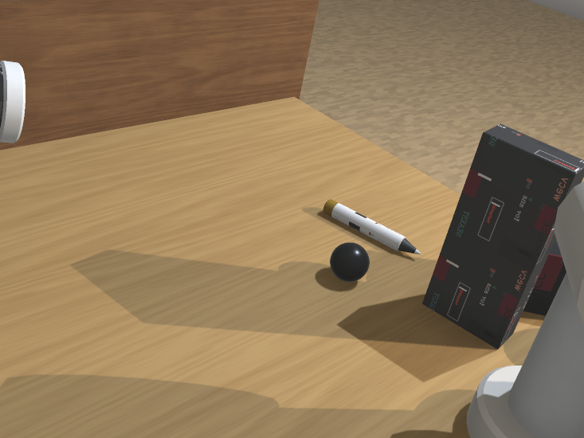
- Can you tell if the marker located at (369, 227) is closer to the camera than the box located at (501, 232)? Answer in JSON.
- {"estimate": false}
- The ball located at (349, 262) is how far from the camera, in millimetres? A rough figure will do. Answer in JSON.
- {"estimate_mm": 699}
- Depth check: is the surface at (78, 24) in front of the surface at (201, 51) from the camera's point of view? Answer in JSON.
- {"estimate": true}
